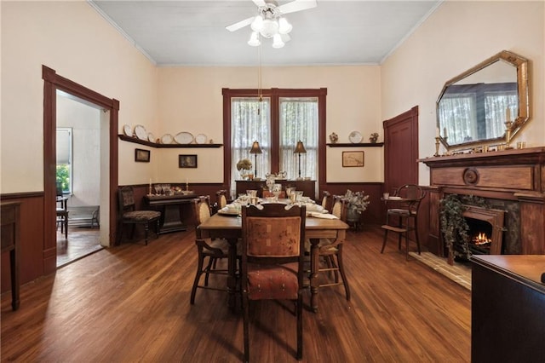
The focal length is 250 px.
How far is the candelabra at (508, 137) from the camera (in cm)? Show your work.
Edges: (508, 121), (508, 149)
Real size ≈ 29.1 cm
Size in the image = 149 - 121 = 28 px
Depth = focal length * real size / size in the image = 250 * 29.1 / 28 = 259.8 cm
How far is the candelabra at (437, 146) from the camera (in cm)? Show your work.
Edges: (438, 136), (436, 156)
Real size ≈ 29.4 cm
Size in the image = sqrt((438 - 436)^2 + (156 - 136)^2) = 20 px
Depth = focal length * real size / size in the image = 250 * 29.4 / 20 = 367.5 cm
